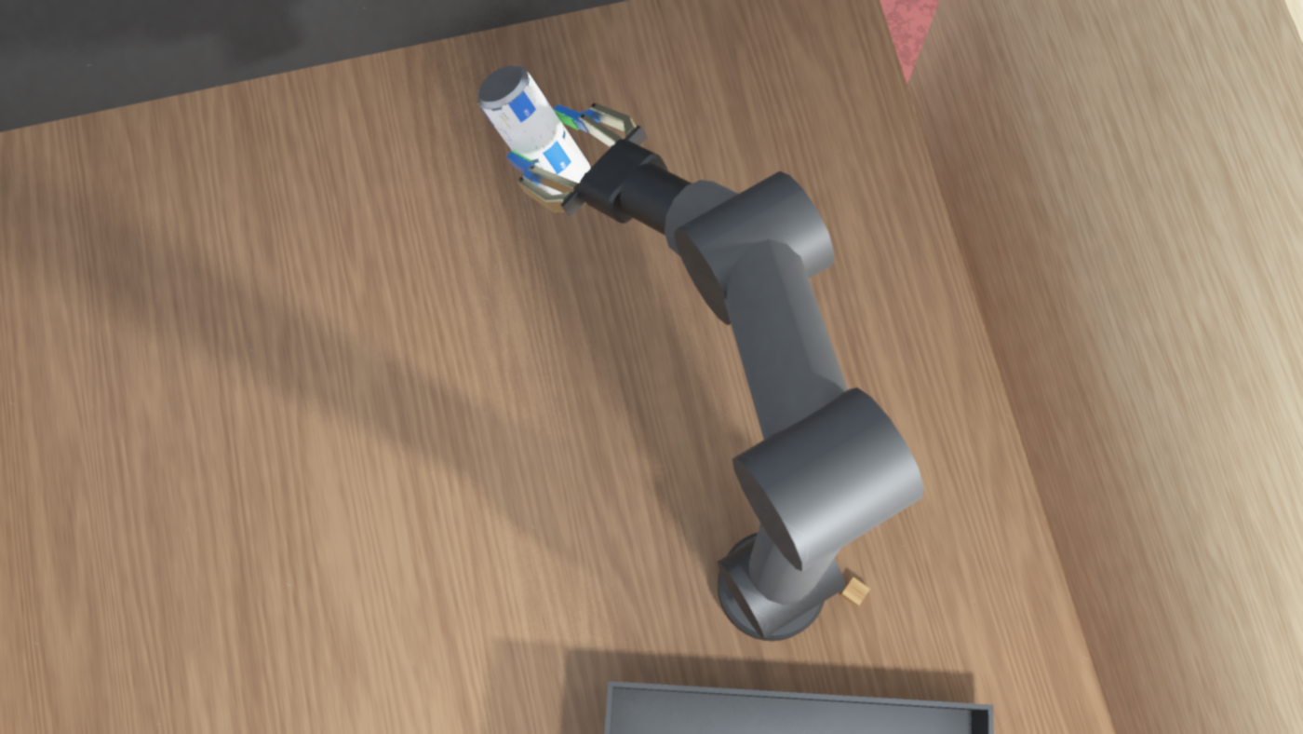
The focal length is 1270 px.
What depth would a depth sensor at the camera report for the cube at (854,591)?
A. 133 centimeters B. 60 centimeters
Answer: A
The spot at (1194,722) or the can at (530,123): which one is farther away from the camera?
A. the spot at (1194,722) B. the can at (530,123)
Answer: A
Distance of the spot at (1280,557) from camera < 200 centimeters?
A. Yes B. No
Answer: A
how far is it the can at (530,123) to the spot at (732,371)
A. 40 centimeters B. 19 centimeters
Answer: A
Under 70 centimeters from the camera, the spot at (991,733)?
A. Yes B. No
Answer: B
